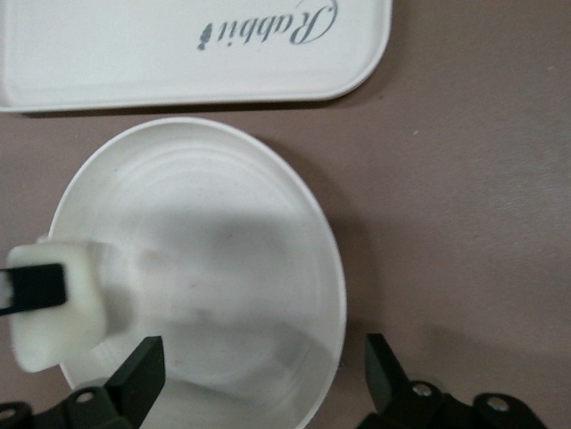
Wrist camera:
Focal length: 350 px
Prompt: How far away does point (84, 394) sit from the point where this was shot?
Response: 103 mm

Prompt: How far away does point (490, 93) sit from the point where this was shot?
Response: 164 mm

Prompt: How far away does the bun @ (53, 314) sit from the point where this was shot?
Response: 197 mm

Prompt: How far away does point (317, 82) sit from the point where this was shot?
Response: 189 mm

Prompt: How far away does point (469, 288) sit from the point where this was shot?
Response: 166 mm

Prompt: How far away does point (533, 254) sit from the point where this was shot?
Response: 158 mm

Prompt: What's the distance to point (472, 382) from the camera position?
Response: 166 mm

